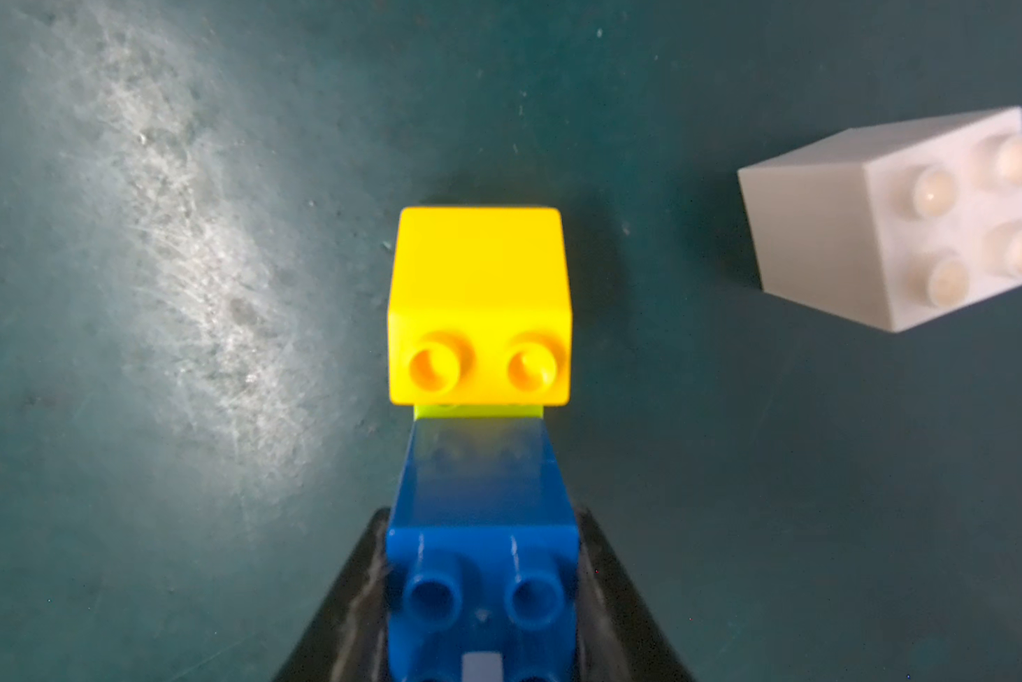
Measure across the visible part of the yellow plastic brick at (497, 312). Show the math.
Real size ≈ 3.6 cm
Edge pixels: (388, 312), (572, 312)
Apparent size = 572 − 388 = 184 px
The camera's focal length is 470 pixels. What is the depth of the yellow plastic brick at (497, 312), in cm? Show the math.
Distance from the camera = focal length × real size / apparent size = 470 × 3.6 / 184 = 9.2 cm
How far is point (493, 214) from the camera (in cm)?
10.9
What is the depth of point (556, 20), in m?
0.117
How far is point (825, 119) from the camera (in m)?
0.126
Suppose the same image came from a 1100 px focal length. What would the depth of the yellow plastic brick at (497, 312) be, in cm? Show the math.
Distance from the camera = focal length × real size / apparent size = 1100 × 3.6 / 184 = 21.5 cm
